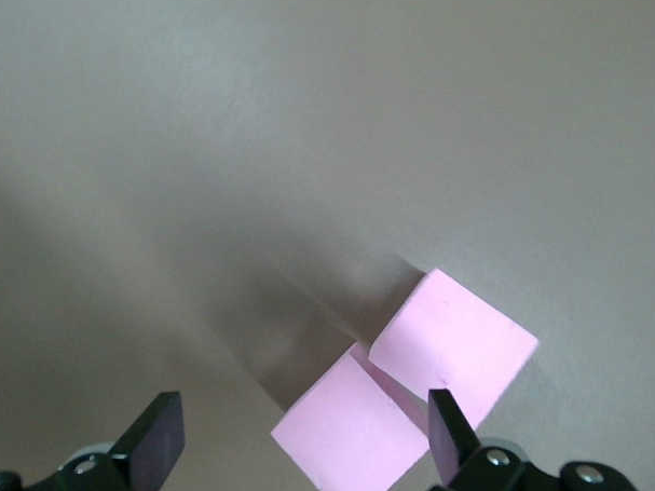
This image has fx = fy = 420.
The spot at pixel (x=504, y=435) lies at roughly 10.0in from the camera.
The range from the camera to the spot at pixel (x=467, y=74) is 11.2in.
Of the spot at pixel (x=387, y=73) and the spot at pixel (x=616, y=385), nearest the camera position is the spot at pixel (x=616, y=385).
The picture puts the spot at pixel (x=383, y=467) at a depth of 8.4in.
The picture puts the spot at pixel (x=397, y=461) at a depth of 8.4in.
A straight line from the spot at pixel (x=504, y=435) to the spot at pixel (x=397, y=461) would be 3.4in long.
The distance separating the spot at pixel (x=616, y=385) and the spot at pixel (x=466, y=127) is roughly 7.3in.
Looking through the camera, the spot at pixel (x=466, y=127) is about 11.0in away.
